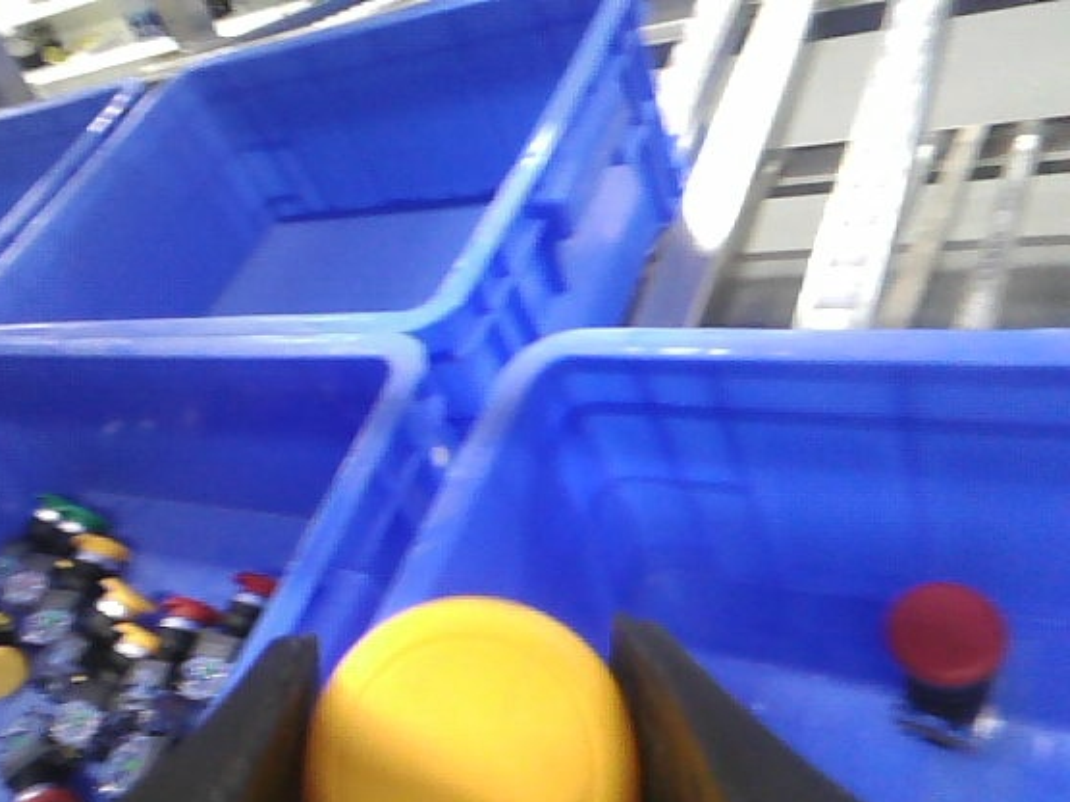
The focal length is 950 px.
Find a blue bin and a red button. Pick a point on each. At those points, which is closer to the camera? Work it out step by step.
Blue bin: pixel (446, 174), depth ≈ 77.9 cm
Red button: pixel (947, 635), depth ≈ 33.4 cm
Compare the depths: 33.4 < 77.9
Answer: red button
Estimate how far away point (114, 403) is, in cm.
58.5
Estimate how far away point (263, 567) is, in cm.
60.4
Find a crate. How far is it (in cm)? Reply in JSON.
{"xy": [747, 490], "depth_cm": 40.3}
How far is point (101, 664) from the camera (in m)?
0.578
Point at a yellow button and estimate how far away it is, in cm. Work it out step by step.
Location: (473, 770)
Edge pixels: (307, 761), (637, 761)
Apparent size = 637 - 307 = 330 px
Actual size ≈ 3.5 cm
Distance = focal length × actual size / apparent size = 950 × 3.5 / 330 = 10.1 cm
